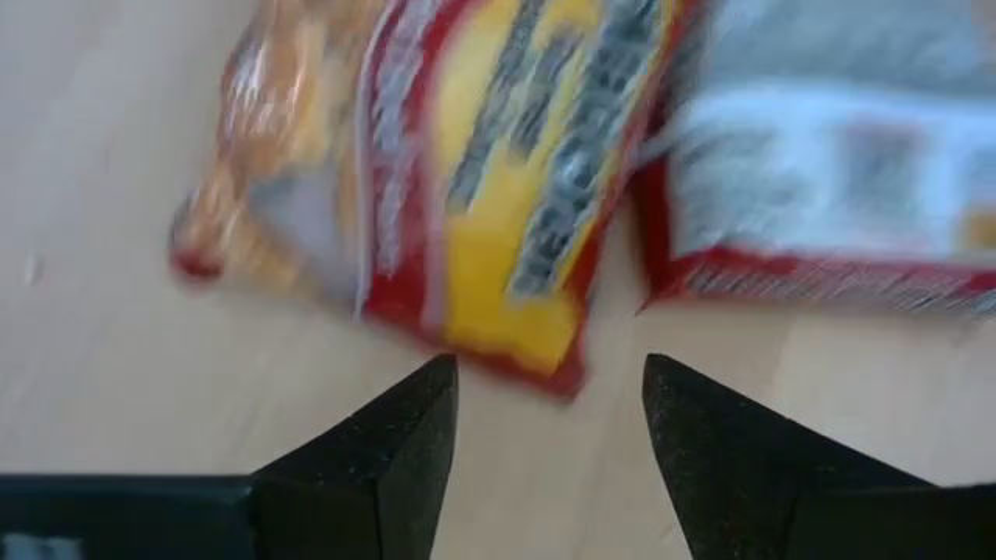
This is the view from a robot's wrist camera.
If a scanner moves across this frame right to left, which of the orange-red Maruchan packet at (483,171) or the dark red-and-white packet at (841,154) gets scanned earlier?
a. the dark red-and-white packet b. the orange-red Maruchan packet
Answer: a
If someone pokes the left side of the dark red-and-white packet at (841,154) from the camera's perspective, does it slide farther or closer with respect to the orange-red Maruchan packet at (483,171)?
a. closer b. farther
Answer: b
